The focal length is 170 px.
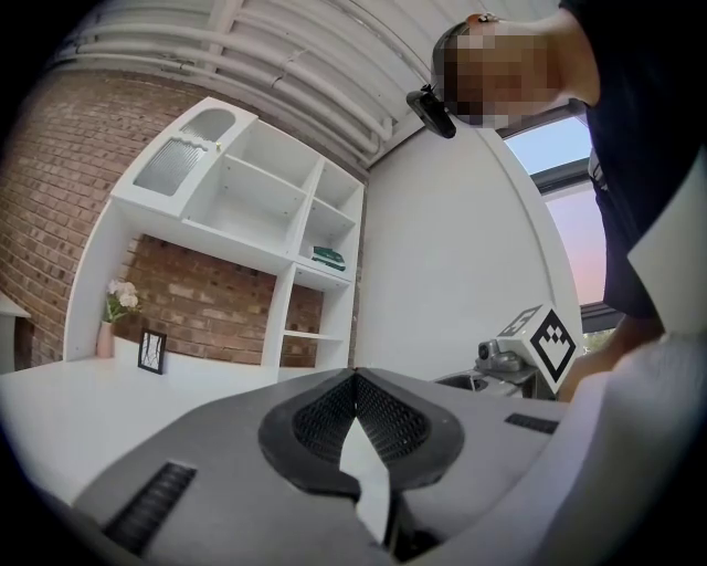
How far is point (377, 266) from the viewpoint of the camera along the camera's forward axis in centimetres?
116.7

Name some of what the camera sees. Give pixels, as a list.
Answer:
- brick wall (77, 189)

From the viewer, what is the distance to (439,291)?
0.789m

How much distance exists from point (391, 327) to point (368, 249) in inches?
25.29

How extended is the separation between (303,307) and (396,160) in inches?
60.28

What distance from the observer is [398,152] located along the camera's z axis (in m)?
1.369

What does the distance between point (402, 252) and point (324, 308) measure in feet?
1.957

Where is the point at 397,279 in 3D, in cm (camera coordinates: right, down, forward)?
(25.9, -2.2, 101.0)

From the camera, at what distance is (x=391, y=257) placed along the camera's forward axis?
1091 mm

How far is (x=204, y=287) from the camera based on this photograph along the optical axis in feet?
2.003

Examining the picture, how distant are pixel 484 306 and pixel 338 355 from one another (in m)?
0.672

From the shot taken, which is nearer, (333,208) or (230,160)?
(230,160)

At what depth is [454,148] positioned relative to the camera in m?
0.895

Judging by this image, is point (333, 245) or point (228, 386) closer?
point (228, 386)

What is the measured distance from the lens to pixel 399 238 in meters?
1.085

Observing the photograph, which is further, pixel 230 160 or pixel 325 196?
pixel 325 196

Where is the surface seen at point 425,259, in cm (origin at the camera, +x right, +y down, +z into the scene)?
(39.9, -13.3, 89.5)

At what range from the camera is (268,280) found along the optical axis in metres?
0.822
